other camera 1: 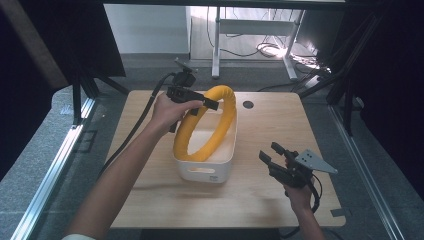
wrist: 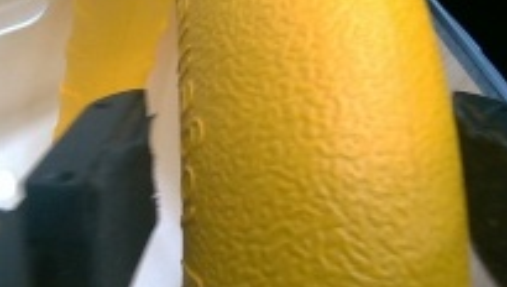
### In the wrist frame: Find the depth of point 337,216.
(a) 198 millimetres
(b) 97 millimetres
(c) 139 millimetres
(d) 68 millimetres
d

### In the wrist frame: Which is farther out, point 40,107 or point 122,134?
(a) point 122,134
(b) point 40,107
b

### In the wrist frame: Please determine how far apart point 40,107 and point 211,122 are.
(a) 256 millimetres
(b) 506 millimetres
a

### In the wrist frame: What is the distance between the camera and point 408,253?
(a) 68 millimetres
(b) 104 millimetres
a

